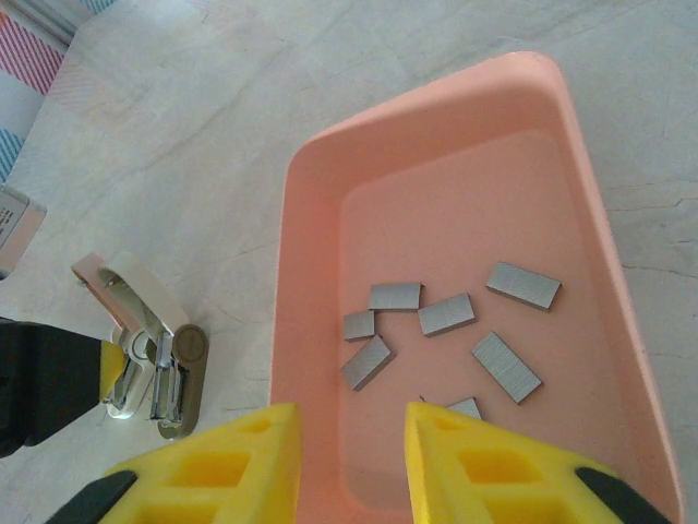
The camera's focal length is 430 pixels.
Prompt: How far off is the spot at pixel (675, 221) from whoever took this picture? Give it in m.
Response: around 0.16 m

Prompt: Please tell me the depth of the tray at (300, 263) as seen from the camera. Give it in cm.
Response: around 21 cm

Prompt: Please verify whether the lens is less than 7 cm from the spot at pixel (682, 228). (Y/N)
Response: N

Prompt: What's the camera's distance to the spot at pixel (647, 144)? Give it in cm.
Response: around 17 cm

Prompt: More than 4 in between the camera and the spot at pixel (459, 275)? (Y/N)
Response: Y

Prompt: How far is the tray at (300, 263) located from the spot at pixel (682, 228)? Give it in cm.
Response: around 16 cm

